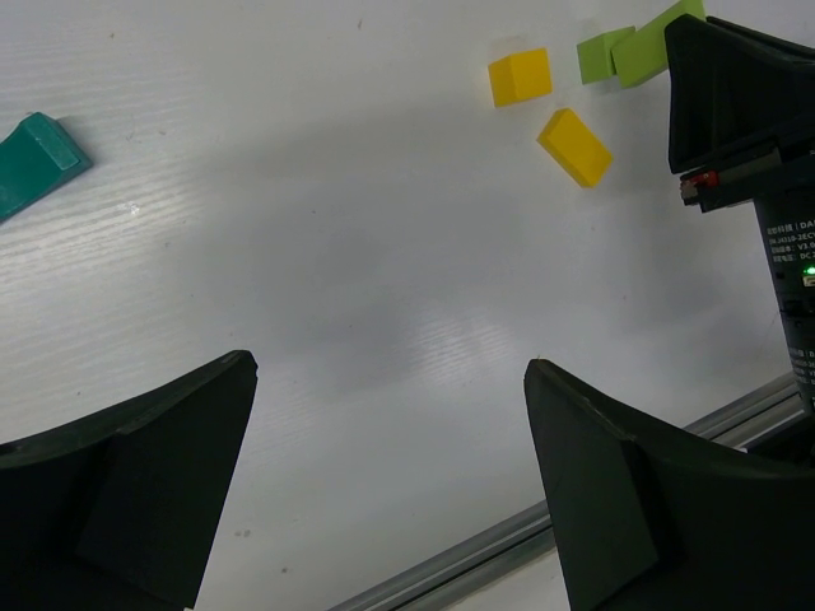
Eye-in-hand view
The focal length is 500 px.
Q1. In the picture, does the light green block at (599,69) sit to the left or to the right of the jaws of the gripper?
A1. right

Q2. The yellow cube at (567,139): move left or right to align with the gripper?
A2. left

